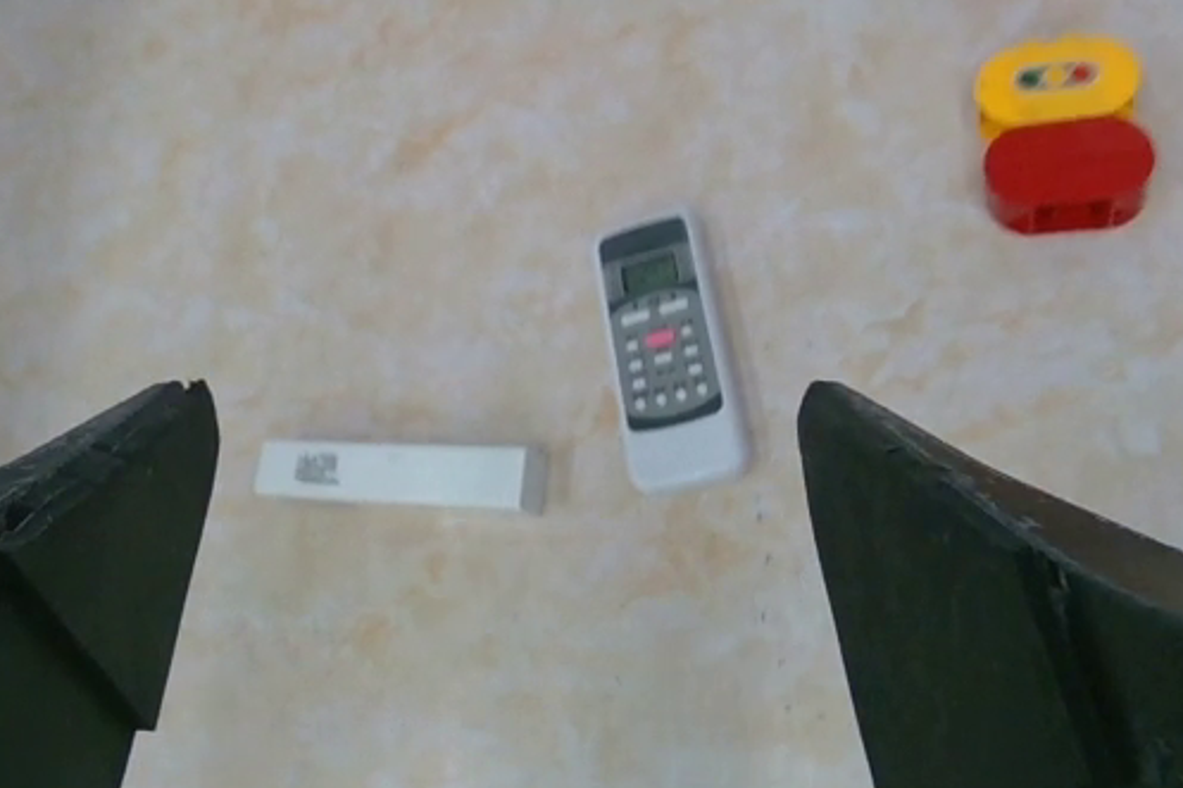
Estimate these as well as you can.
Query: Discarding the one that sits higher in the picture, which of the white bar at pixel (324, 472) or the remote control is kept?
Options: the white bar | the remote control
Result: the white bar
Query: In image pixels, stepping by dx = x of the remote control minus x of the white bar moves you which way, right or left?
Options: left | right
Result: right
Query: If this image loads line by line from the top down, which of the white bar or the remote control appears on screen first?
Options: the remote control | the white bar
Result: the remote control
Query: If the arm picks up the white bar and sets it down on the remote control, is its sideways motion in the image rightward?
Options: no | yes
Result: yes
